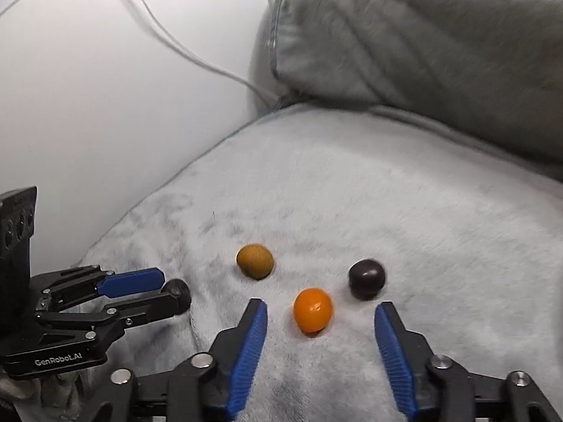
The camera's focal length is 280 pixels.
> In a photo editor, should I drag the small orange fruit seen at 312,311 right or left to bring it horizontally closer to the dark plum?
left
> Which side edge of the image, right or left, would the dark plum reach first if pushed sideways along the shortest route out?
left
